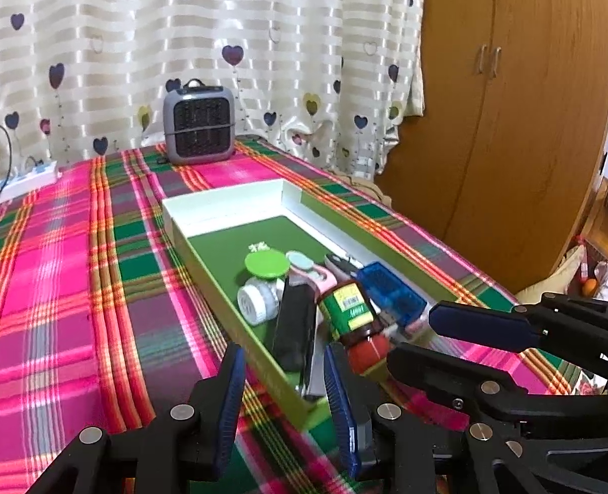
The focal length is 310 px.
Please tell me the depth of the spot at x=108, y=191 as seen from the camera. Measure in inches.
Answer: Around 15.1 inches
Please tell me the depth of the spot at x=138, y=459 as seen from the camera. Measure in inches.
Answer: Around 2.1 inches
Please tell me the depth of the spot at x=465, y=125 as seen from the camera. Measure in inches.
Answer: Around 32.8 inches
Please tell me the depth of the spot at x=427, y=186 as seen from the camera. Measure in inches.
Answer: Around 40.4 inches
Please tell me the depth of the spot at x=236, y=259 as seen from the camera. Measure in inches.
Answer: Around 10.7 inches
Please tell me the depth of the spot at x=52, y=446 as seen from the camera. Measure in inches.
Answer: Around 4.1 inches
